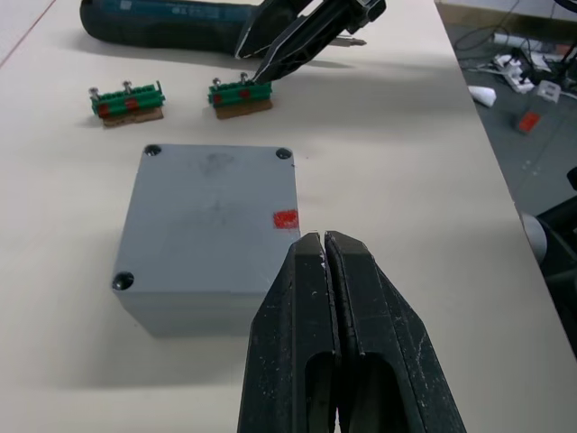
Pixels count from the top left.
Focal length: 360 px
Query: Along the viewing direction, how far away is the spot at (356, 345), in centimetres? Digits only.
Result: 5.9
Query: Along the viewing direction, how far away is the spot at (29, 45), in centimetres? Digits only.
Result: 29.5
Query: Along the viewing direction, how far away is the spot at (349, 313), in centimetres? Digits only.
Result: 6.4
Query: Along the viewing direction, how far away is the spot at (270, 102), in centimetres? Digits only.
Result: 26.8
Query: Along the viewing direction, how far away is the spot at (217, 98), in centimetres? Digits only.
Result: 25.0
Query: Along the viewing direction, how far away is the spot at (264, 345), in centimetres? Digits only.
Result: 6.1
